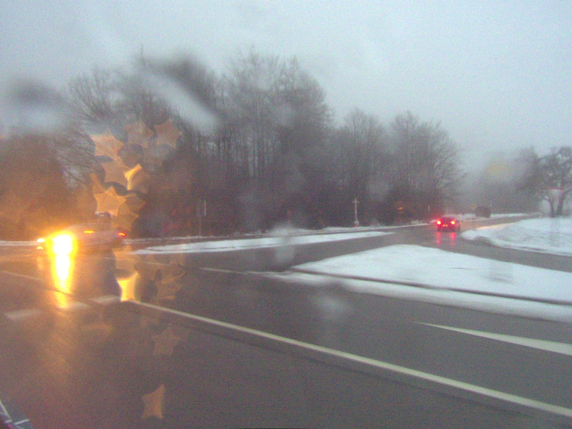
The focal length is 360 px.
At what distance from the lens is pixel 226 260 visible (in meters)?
13.1

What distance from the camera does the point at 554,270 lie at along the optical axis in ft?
29.1

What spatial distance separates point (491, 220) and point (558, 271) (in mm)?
28525

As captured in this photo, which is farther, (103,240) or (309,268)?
(103,240)

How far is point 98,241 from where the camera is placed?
17144mm

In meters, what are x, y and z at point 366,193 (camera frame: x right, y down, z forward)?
(13.38, -3.40, 59.46)

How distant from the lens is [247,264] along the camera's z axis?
38.9ft

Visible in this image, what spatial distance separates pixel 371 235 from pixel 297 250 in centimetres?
1465

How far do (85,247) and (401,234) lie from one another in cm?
1445

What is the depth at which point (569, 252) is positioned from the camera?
15252 mm

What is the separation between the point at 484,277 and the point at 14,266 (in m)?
13.9

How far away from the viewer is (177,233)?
36366mm

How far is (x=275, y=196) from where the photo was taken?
42.6 m

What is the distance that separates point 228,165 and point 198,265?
89.8 ft

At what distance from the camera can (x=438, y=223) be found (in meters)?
36.5

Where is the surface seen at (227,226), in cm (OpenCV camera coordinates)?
(-643, 131, 3868)

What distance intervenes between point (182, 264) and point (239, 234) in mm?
24617

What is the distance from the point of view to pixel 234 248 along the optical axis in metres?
17.6

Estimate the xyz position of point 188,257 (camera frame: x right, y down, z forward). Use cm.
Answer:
(-394, 170, 1422)

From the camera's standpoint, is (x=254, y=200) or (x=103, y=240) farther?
(x=254, y=200)

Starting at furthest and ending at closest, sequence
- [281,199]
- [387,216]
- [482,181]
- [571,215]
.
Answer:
[387,216], [281,199], [482,181], [571,215]

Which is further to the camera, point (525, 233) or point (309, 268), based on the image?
point (525, 233)

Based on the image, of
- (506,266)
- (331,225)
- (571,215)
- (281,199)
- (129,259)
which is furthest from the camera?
(331,225)
